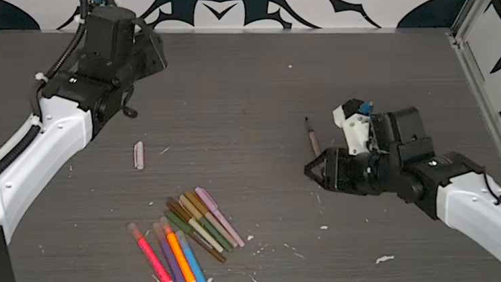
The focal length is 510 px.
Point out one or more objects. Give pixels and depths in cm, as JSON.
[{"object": "tan pen ochre cap", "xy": [187, 193], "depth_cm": 95.5}, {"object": "cream pen brown cap", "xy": [172, 203], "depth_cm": 94.3}, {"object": "brown pen green cap", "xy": [182, 226], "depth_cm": 91.5}]
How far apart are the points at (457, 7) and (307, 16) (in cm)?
35.7
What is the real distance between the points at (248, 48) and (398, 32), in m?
0.372
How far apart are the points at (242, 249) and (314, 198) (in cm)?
17.3
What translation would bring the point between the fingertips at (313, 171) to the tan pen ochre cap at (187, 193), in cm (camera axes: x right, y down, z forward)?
-21.7, 5.6, 8.5
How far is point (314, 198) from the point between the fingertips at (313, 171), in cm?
11.3
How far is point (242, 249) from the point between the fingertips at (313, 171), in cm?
18.6
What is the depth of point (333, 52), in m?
1.231
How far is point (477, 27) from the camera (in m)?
1.224
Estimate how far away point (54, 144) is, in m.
0.548
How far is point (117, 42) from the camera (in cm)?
65.7
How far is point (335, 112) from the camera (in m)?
0.837
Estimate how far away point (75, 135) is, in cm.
58.0
